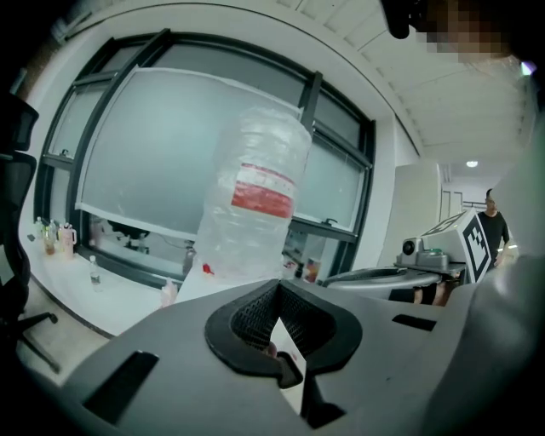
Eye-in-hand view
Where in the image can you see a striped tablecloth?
Not in the image.
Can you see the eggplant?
Nope.
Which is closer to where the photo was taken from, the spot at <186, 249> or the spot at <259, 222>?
spot at <259, 222>
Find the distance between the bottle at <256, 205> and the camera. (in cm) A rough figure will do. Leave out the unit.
28
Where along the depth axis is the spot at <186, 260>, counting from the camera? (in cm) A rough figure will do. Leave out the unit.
83
